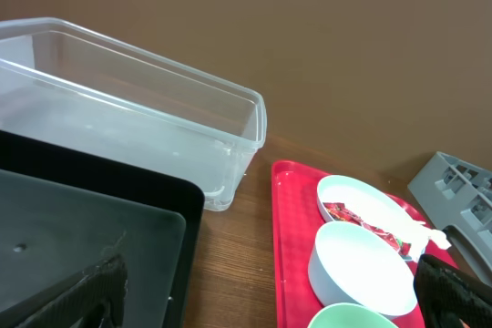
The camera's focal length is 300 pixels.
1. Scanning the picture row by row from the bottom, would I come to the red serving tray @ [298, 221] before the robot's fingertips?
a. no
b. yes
a
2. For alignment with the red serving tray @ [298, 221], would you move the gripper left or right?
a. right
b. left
a
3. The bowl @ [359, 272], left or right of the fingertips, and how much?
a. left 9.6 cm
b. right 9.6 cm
b
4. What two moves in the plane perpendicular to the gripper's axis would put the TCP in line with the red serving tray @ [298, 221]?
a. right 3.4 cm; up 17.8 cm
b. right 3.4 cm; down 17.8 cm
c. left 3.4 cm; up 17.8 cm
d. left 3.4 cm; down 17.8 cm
b
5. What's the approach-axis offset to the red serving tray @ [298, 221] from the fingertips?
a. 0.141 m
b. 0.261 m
b
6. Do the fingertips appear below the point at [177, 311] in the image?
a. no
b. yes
a
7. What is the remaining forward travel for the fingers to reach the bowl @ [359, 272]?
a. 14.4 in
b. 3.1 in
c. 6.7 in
c
